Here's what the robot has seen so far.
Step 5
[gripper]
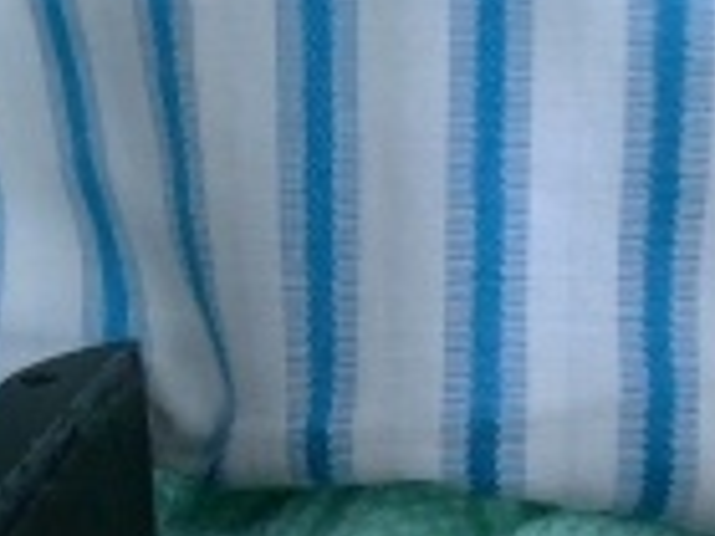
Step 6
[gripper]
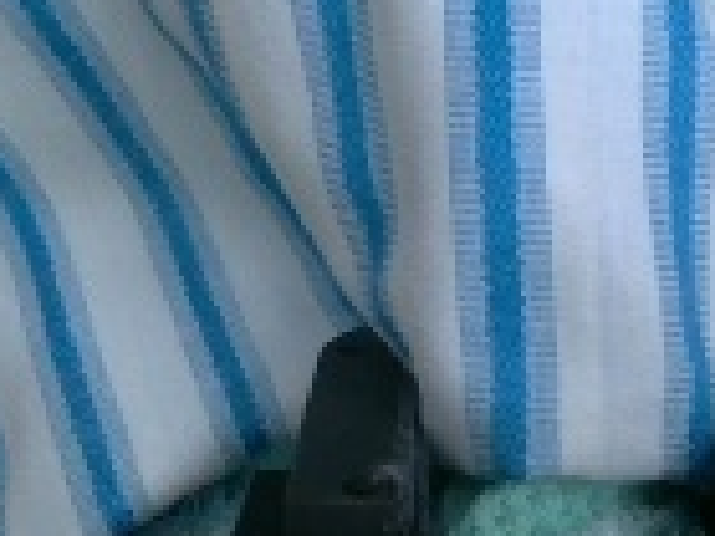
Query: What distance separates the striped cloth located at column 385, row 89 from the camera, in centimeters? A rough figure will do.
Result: approx. 8 cm
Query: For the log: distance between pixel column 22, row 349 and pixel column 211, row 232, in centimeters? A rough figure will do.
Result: approx. 2 cm
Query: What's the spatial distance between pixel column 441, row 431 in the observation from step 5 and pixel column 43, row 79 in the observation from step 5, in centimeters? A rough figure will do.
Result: approx. 4 cm
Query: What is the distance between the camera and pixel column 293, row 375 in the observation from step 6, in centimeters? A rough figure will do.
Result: approx. 10 cm
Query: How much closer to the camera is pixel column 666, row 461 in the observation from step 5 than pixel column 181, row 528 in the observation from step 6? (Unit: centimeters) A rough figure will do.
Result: 2 cm
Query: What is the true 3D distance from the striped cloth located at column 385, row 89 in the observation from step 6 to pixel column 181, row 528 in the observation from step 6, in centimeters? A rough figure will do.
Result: approx. 5 cm
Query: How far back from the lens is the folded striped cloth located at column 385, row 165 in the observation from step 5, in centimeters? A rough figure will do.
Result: approx. 9 cm
